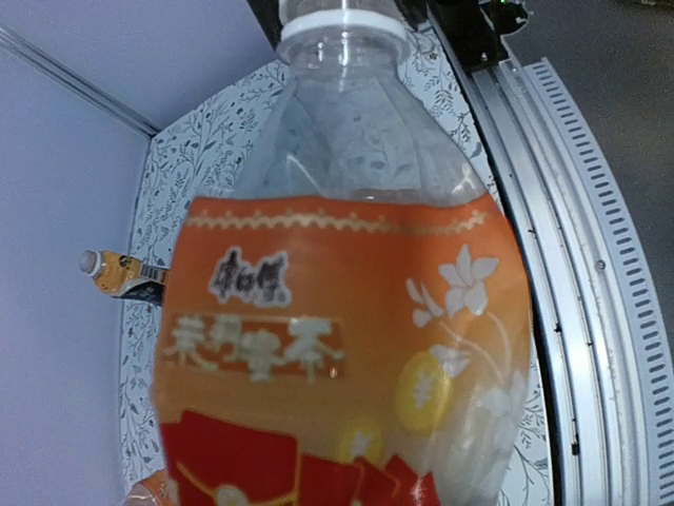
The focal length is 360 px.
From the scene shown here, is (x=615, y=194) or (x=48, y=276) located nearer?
(x=615, y=194)

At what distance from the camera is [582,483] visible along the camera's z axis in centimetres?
23.3

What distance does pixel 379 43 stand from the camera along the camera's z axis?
0.067 m

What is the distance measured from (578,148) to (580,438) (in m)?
0.307

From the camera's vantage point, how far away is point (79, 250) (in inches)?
24.15

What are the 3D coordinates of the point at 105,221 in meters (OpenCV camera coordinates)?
(-0.507, -0.059, 0.688)

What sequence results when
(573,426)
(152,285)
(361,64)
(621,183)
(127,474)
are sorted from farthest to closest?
(127,474)
(152,285)
(621,183)
(573,426)
(361,64)

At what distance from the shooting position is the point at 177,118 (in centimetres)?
85.3

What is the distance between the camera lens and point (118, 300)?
66.7 cm

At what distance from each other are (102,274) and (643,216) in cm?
60.3

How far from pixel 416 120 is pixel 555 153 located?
1.250 ft

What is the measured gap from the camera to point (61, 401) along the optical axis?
487mm

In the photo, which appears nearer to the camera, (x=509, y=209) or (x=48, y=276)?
(x=509, y=209)

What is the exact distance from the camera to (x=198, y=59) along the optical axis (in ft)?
2.274

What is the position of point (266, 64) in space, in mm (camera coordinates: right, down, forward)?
(-138, -378, 667)

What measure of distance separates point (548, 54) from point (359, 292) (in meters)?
0.521

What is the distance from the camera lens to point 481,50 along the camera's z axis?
424mm

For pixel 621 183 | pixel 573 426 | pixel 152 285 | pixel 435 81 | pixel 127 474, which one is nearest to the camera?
pixel 573 426

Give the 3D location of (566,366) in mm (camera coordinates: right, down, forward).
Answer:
(223, 113, 283)

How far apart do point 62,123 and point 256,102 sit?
18.32 inches

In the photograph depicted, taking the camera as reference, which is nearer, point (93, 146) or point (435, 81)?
point (435, 81)

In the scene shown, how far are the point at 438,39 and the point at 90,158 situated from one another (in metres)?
0.758

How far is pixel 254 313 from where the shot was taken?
39 mm
